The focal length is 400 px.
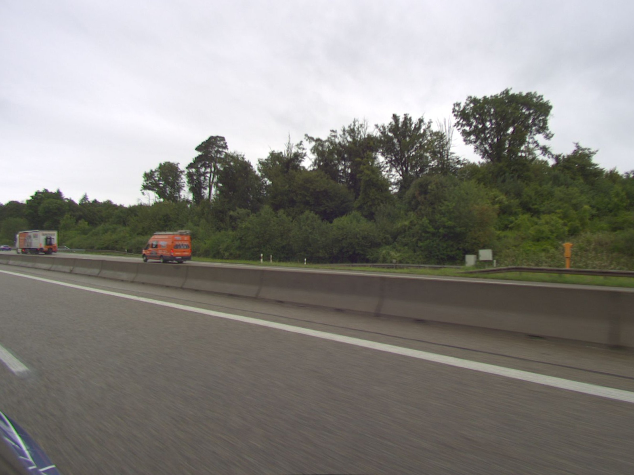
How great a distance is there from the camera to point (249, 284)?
11.3 m

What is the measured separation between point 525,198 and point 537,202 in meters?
1.92

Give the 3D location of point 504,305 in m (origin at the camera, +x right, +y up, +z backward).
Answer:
(3.14, -1.11, -6.54)

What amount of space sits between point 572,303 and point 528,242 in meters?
42.7

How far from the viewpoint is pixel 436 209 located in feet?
145

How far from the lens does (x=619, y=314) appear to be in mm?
5467

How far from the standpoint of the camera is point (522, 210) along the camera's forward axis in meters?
56.3

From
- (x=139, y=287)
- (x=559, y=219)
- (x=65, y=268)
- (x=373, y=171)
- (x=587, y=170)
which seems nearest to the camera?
(x=139, y=287)

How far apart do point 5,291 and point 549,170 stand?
8000 centimetres

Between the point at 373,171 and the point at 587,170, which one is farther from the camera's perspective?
the point at 587,170

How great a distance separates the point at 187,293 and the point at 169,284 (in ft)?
7.10

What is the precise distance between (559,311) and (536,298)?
1.21ft

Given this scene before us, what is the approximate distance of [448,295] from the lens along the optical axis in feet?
23.7

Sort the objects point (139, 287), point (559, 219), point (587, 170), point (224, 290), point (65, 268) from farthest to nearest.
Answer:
point (587, 170) > point (559, 219) > point (65, 268) > point (139, 287) > point (224, 290)

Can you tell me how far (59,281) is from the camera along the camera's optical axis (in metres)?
16.8

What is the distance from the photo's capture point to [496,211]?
4271 centimetres

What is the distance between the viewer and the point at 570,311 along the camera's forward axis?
5.88 m

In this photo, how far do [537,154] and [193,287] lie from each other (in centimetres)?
7578

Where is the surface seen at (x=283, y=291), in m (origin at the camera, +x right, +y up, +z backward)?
(-0.86, -1.36, -10.25)

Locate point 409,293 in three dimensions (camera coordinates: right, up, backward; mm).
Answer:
(1839, -1071, -7766)

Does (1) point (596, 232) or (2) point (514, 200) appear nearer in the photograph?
(1) point (596, 232)

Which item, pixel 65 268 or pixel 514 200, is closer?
pixel 65 268

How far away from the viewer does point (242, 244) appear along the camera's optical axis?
58898 millimetres
